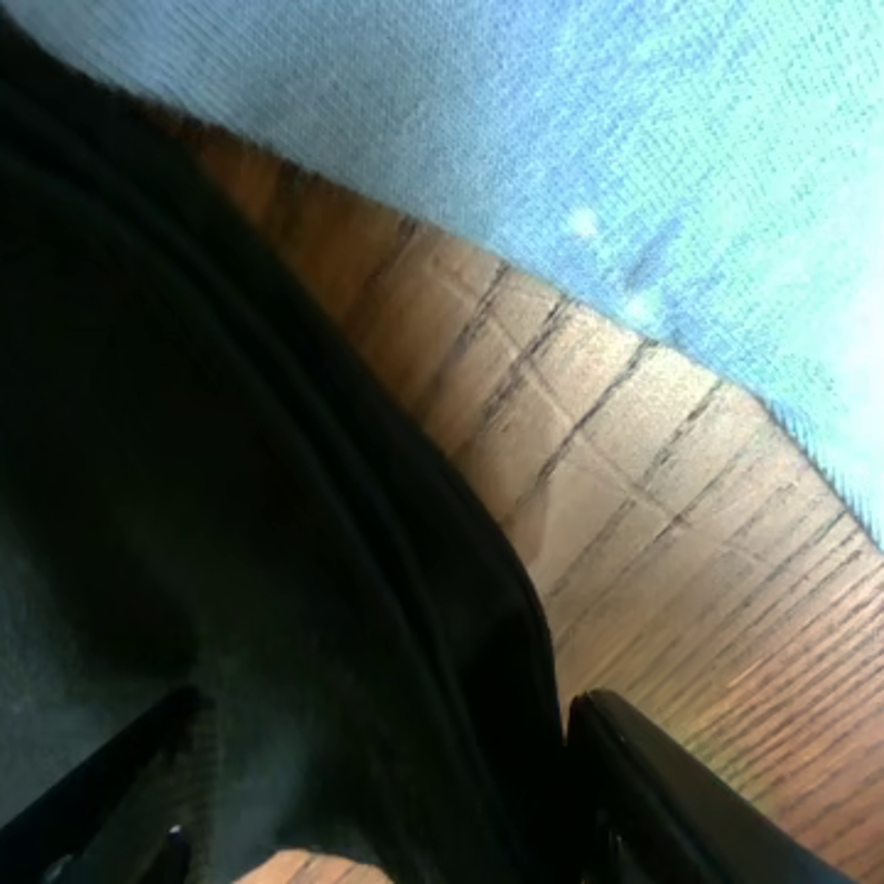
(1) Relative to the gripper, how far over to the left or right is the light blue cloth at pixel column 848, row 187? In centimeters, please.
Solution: right: 4.7
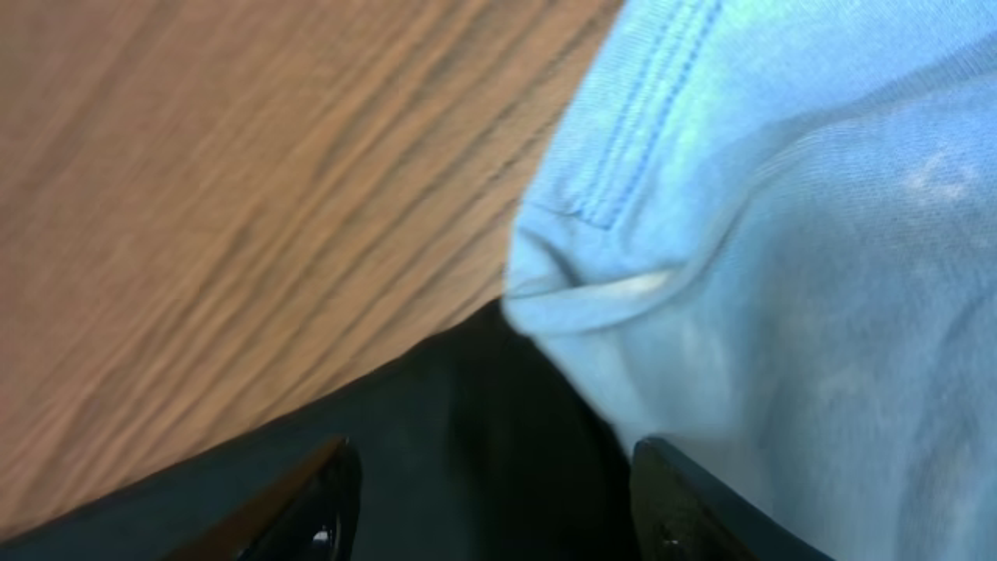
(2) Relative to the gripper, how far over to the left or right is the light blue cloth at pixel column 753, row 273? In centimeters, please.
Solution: right: 5.0
